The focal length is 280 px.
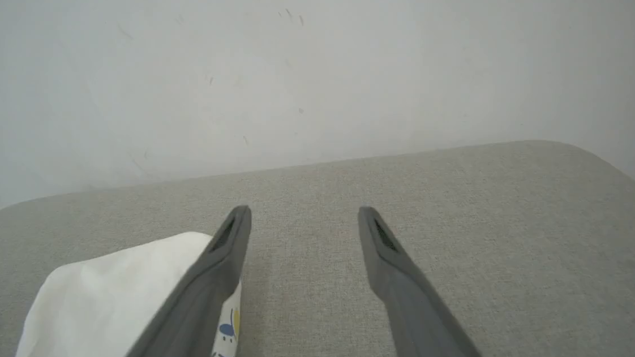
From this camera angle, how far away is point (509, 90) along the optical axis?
0.522 meters

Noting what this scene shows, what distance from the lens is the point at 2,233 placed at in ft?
1.307

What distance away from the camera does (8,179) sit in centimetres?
62.3

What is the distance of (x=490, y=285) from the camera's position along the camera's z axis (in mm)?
242

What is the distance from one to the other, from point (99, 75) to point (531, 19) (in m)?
0.747

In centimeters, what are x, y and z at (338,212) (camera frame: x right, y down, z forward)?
(2.4, 4.1, 33.8)

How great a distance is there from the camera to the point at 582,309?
21.8 cm

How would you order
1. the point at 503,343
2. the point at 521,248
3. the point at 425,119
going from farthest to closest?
the point at 425,119
the point at 521,248
the point at 503,343

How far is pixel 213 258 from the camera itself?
0.079m

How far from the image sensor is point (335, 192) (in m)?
0.375

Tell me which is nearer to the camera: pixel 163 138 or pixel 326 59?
pixel 326 59

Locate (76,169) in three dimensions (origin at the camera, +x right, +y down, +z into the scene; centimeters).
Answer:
(-56.1, -2.1, 61.1)

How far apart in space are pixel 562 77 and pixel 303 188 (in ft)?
1.698

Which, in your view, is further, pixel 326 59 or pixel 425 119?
pixel 425 119

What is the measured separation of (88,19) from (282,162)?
41.7 centimetres

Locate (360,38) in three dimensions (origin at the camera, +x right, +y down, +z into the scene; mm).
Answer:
(71, -230, 461)

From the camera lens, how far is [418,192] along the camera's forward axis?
0.355m

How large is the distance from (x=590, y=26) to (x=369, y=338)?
60.5cm

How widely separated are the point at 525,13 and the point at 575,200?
313 millimetres

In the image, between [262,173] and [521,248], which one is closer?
[521,248]

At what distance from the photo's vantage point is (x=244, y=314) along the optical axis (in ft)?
0.785

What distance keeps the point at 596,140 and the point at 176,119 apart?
2.861 ft

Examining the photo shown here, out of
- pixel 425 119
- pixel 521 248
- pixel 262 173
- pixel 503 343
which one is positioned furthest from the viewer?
pixel 425 119
